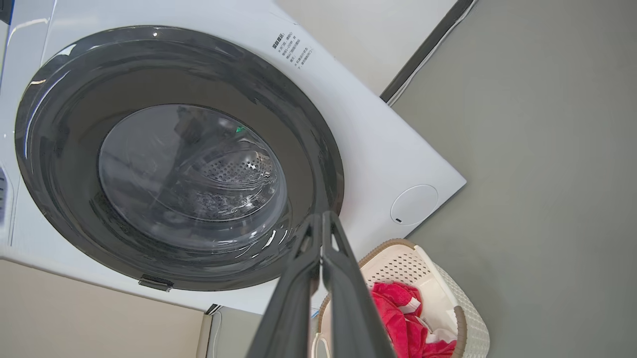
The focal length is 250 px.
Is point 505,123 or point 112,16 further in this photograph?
point 505,123

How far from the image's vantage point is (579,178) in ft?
1.25

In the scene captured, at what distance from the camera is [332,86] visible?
0.36m

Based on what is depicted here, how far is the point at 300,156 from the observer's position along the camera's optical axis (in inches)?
14.81

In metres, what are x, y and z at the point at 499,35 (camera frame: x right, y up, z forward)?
(0.494, 0.387, 0.633)

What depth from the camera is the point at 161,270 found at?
485 millimetres

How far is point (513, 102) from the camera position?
53.1 cm

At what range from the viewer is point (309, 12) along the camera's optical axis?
2.170 feet

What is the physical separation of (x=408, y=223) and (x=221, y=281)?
0.43 meters

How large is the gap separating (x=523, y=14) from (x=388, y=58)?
35.9 centimetres

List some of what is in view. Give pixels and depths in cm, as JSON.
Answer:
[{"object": "laundry basket", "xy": [448, 294], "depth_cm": 33.5}]

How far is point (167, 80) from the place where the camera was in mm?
295

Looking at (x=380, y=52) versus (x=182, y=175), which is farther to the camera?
(x=380, y=52)

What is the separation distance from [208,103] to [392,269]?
45.5cm

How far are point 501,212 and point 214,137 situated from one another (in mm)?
550

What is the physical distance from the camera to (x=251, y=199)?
48.6cm

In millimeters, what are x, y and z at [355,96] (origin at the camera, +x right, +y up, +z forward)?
(58, 124, 371)

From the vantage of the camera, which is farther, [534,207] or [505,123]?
[505,123]
